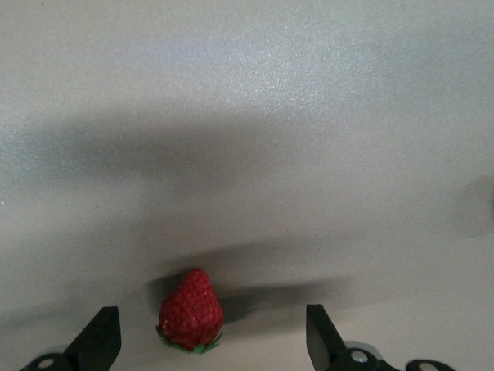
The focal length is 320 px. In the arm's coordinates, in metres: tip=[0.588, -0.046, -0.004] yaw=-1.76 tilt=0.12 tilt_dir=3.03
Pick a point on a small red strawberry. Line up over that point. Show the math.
Small red strawberry: at (191, 313)
Going straight down, the gripper lands at: (213, 310)
Offset right in the image ~ -0.009 m
Offset up in the image ~ 0.010 m
Image right, in the arm's axes = (cos(yaw), sin(yaw)) = (cos(-1.76), sin(-1.76)) = (-0.188, -0.982)
Image up, in the arm's axes = (-sin(yaw), cos(yaw)) = (0.982, -0.188)
Move = offset right * image right + offset up * image up = -0.009 * (-0.188, -0.982) + 0.010 * (0.982, -0.188) = (0.012, 0.007) m
Goal = tip + move = (0.588, -0.046) + (0.012, 0.007) = (0.600, -0.039) m
Length of the move = sqrt(0.012**2 + 0.007**2) = 0.014 m
Already lined up (within 0.02 m)? 0.014 < 0.02, so yes
